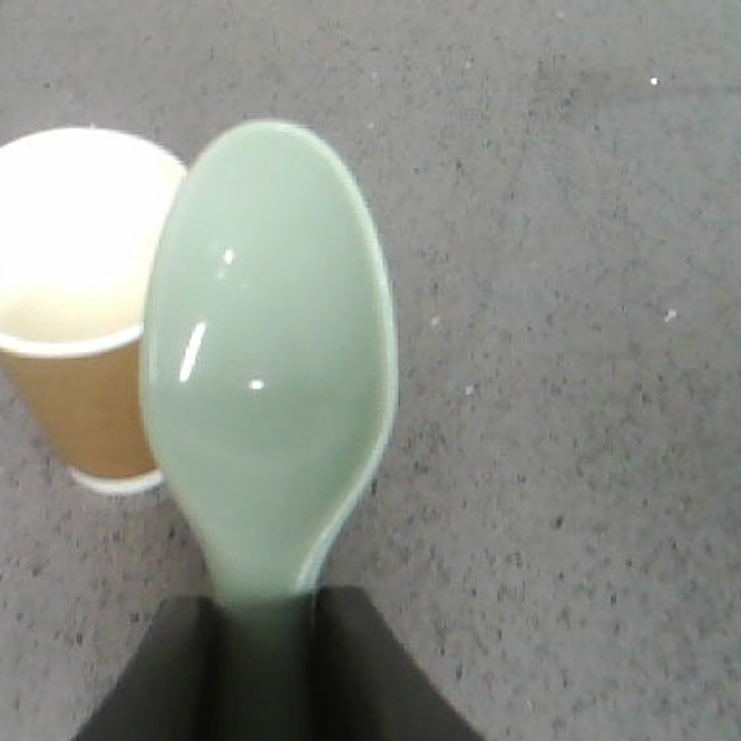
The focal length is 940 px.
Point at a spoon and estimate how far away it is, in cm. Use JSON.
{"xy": [270, 366], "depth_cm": 13.4}
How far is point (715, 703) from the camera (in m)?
0.347
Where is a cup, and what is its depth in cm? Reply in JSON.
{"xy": [52, 288], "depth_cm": 35.3}
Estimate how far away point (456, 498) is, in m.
0.387
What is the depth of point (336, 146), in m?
0.482
